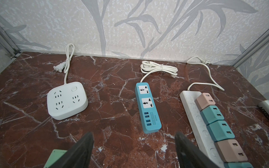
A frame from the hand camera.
Operator: Which way must you shift to be aligned with the white square socket block at (66, 100): left or right?
Robot: left
Operator: Side offset from my fingertips to the blue strip at (147, 110), in cm?
Robot: 4.6 right
Operator: Robot, how far forward along the approach axis is the white square socket block at (66, 100) from your fingertips, in cm? Just the number.
Robot: 16.9
